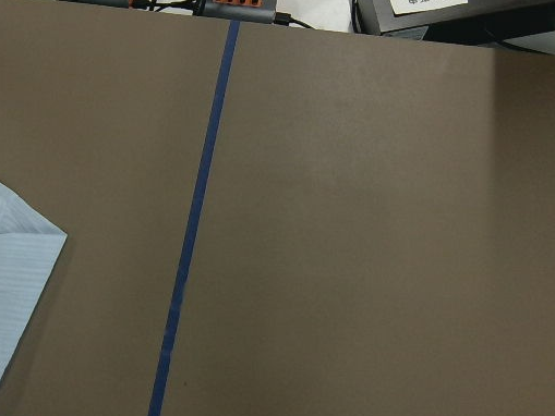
What's the range from the camera to the point at x=347, y=370?
42.3 centimetres

Less than 88 centimetres between the lens and the point at x=212, y=53?
yes

How much is the distance from the point at x=294, y=94 to the point at x=212, y=53?
9.2 centimetres

What's the camera depth reading for the point at x=300, y=317?
43.2 centimetres

Work out how far the point at x=115, y=101 is from the camera's viewpoint.
47.7 centimetres

distance camera the point at x=294, y=94
47.7 centimetres

What's the range from the camera to the point at x=332, y=252?
44.4 centimetres

